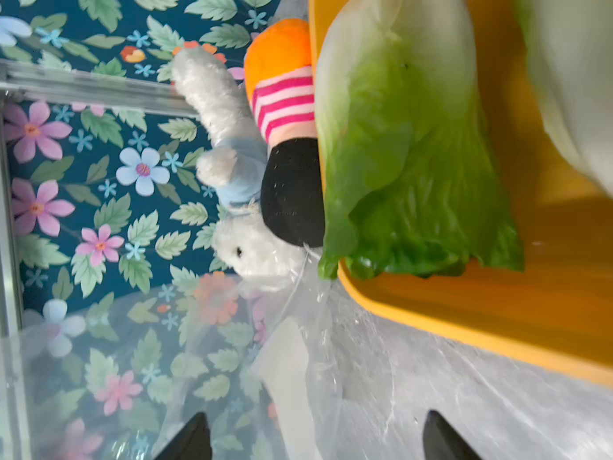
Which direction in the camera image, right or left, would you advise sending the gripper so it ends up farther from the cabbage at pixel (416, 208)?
left
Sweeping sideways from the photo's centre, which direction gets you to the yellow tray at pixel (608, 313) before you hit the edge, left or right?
right
